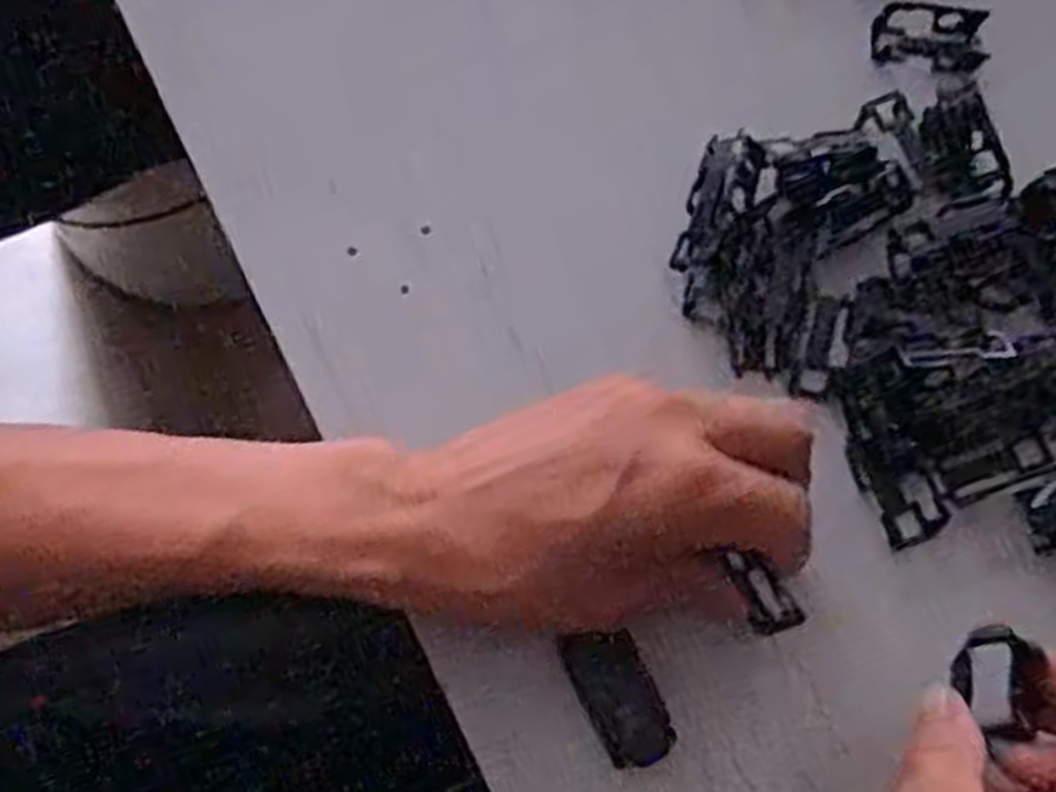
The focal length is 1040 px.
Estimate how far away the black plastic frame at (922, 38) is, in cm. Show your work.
Edge pixels: (869, 43), (989, 55)
True size ≈ 4.4 cm
Size in pixels = √((989 − 869)² + (55 − 43)²) = 121 px
Distance from the camera = focal length × true size / size in pixels = 1040 × 4.4 / 121 = 37.8 cm
